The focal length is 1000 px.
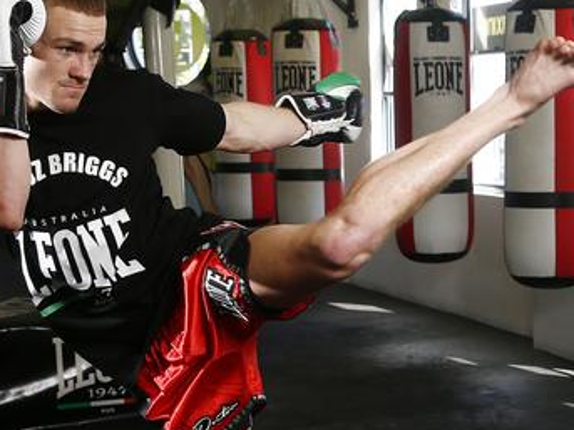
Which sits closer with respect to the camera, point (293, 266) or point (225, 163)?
point (293, 266)

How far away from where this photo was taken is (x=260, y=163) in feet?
19.3

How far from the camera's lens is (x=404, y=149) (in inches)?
59.0

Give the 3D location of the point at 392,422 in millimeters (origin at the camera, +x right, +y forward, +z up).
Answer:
(403, 3814, -793)

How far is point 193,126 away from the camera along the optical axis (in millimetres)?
1886

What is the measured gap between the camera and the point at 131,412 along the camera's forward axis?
13.0 ft

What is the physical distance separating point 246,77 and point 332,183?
80 cm

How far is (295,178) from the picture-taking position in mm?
5517

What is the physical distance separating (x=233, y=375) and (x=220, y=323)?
0.15 metres

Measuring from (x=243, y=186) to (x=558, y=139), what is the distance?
2452mm

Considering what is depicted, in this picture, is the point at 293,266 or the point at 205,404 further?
the point at 205,404

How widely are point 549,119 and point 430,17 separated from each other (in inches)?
30.7

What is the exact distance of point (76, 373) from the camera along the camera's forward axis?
3.87 metres

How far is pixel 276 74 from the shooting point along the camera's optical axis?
5348 mm

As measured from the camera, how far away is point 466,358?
4760 mm

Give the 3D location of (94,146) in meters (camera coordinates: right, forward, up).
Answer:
(-0.32, 1.69, 0.11)

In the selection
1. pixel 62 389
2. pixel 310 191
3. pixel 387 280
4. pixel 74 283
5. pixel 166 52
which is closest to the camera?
pixel 74 283

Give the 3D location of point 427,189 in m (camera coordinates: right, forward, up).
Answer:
(0.20, 1.40, 0.04)

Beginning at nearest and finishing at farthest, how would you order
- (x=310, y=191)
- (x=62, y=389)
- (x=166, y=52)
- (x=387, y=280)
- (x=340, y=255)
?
(x=340, y=255) < (x=166, y=52) < (x=62, y=389) < (x=310, y=191) < (x=387, y=280)

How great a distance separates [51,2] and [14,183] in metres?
0.28

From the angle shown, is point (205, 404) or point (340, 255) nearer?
point (340, 255)

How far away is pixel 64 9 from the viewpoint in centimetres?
155

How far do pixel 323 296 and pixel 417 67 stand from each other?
251 centimetres
